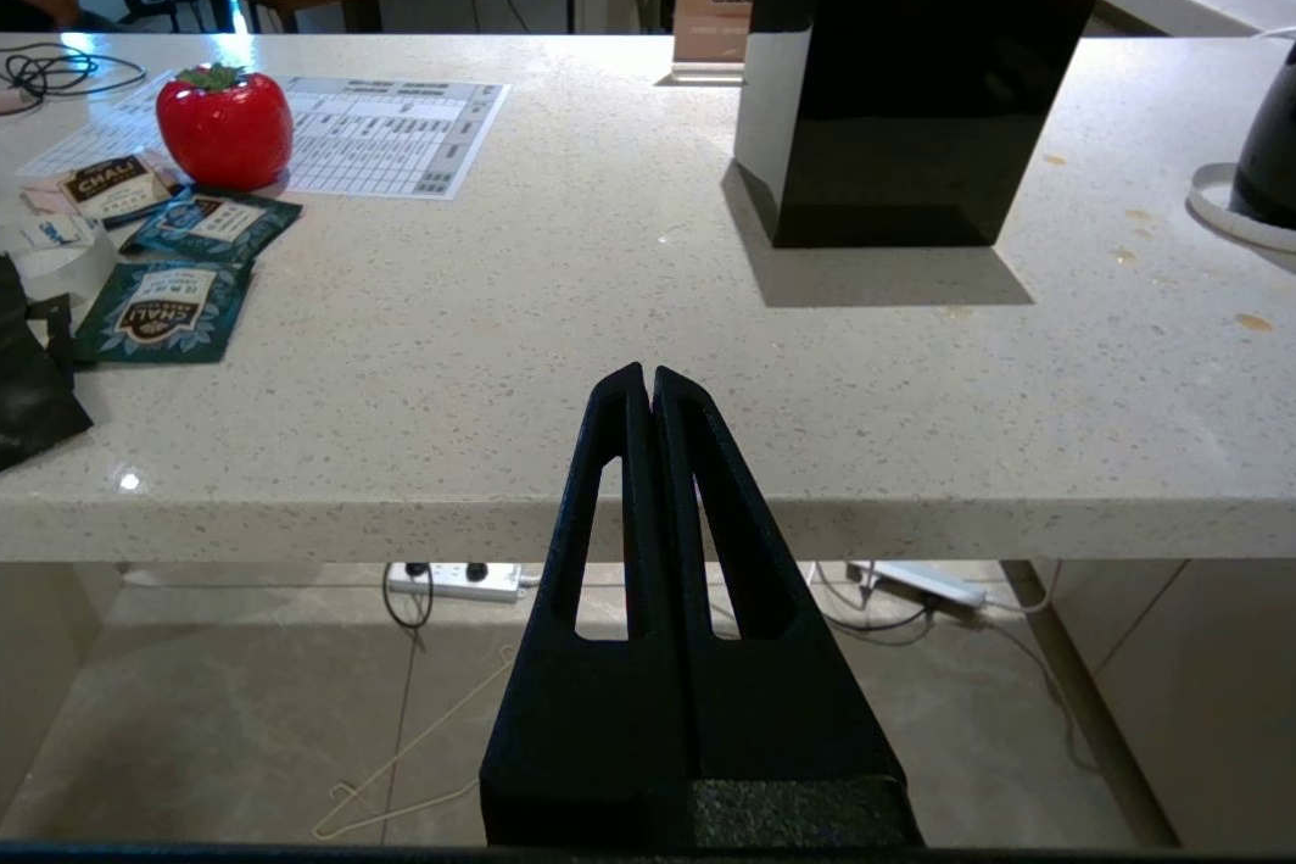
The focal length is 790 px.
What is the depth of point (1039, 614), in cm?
126.9
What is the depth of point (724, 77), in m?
0.680
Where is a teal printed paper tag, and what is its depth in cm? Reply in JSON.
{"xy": [160, 319], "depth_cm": 39.0}
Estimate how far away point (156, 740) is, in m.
1.140
